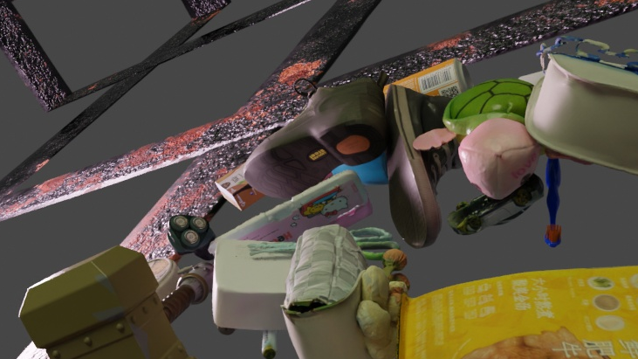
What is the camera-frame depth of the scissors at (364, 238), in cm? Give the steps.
Edge pixels: (248, 244), (397, 243)
Real span parallel to the image plane: about 16.6 cm
Apparent span = sqrt((397 - 248)^2 + (244 - 243)^2) = 149 px
Focal length: about 800 px
Distance from the camera = focal length * real span / apparent span = 800 * 16.6 / 149 = 89.1 cm
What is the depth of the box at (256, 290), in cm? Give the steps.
Edge pixels: (251, 240), (251, 330)
Real span parallel to the image plane: about 9.9 cm
Apparent span = 330 - 240 = 90 px
Distance from the camera = focal length * real span / apparent span = 800 * 9.9 / 90 = 88.0 cm
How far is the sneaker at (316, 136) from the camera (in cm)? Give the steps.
Edge pixels: (245, 164), (385, 113)
Real span parallel to the image plane: about 18.9 cm
Apparent span = sqrt((385 - 245)^2 + (164 - 113)^2) = 149 px
Distance from the camera = focal length * real span / apparent span = 800 * 18.9 / 149 = 101.5 cm
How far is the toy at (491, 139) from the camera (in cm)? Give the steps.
Edge pixels: (417, 150), (529, 81)
Real span parallel to the image plane: about 13.9 cm
Apparent span = sqrt((529 - 417)^2 + (150 - 81)^2) = 132 px
Distance from the camera = focal length * real span / apparent span = 800 * 13.9 / 132 = 84.2 cm
